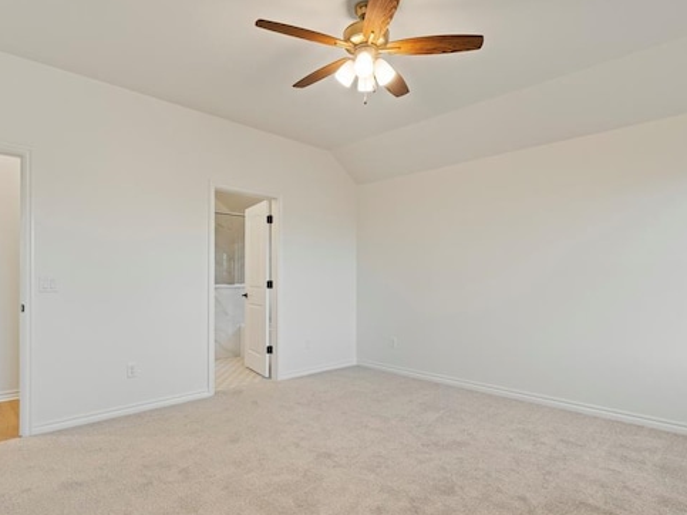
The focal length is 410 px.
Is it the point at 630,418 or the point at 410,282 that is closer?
the point at 630,418

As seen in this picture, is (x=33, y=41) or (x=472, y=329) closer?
(x=33, y=41)

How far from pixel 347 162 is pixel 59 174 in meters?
3.12

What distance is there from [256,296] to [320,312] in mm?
804

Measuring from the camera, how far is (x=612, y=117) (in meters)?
3.47

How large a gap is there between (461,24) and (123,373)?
3.57 metres

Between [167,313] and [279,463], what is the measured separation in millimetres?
1822

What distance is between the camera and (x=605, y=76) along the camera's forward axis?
10.4 feet

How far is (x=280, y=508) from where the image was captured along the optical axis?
2.00 metres

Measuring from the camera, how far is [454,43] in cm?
218

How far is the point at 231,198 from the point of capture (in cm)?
662

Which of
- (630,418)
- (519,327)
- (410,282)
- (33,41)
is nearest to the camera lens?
(33,41)

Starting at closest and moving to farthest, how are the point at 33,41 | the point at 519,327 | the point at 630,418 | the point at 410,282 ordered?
the point at 33,41
the point at 630,418
the point at 519,327
the point at 410,282

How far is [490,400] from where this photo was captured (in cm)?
392

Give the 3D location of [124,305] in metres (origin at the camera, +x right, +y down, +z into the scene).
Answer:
(-1.85, 0.40, 3.35)

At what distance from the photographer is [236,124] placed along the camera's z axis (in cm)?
419

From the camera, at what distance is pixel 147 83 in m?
3.29

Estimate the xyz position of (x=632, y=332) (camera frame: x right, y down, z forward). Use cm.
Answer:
(235, 62, 343)

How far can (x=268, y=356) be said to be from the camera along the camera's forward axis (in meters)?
4.62

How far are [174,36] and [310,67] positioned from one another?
93 cm

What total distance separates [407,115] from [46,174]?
310 cm

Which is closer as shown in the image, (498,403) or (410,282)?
(498,403)

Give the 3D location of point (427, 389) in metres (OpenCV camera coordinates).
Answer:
(0.87, 1.38, 4.27)
